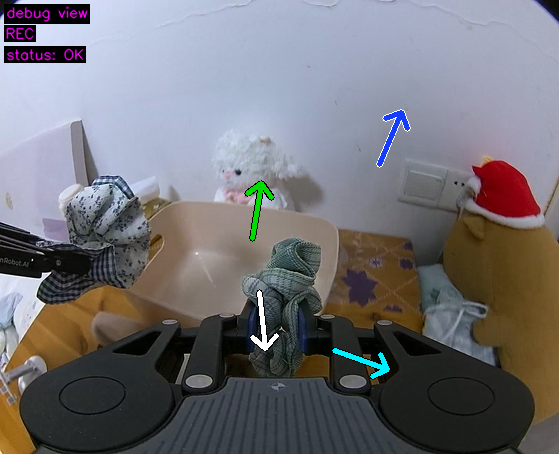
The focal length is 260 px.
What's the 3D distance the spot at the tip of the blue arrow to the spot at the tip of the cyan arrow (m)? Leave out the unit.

0.412

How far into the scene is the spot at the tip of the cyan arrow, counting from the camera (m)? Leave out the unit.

0.067

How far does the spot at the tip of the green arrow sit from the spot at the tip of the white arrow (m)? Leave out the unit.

0.328

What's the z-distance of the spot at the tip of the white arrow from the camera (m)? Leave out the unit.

0.110

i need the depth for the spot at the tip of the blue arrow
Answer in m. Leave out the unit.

0.350

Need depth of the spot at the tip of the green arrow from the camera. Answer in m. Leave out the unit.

0.406

